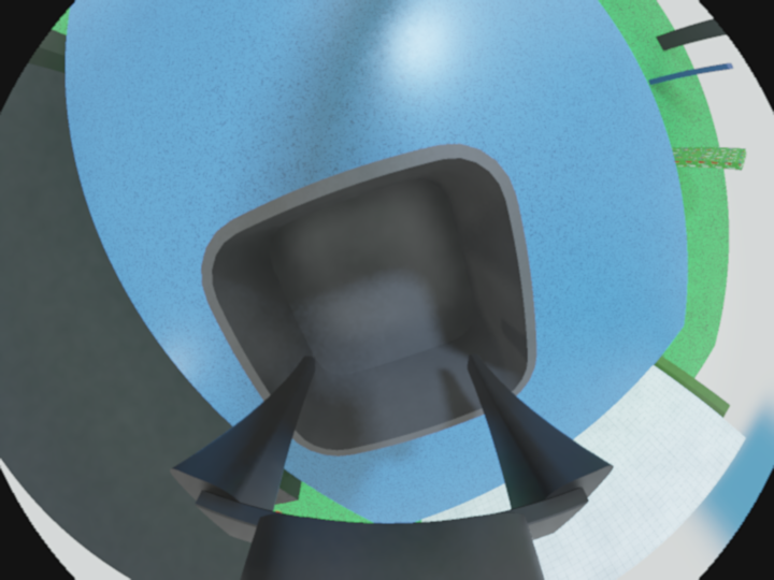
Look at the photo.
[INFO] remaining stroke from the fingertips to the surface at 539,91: 7.5 centimetres
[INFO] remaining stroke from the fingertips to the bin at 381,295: 5.4 centimetres
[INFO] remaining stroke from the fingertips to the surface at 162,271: 4.1 centimetres
